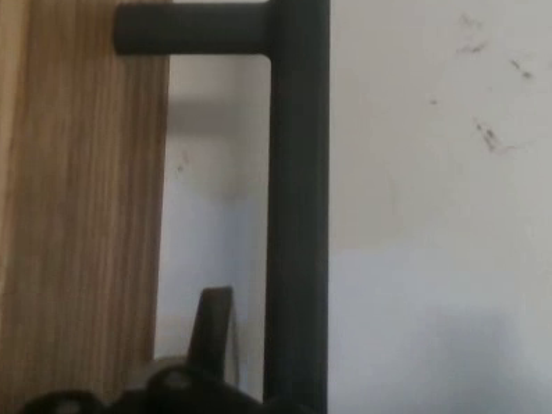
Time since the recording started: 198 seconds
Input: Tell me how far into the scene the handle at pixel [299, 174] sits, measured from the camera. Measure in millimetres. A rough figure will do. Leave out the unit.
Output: 197
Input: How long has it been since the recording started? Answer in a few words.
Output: 198 seconds
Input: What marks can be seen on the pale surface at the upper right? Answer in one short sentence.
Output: It has a few small brownish scuffs and smudges.
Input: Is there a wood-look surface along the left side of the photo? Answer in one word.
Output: Yes
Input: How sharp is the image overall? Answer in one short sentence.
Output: The image is somewhat soft and blurry.
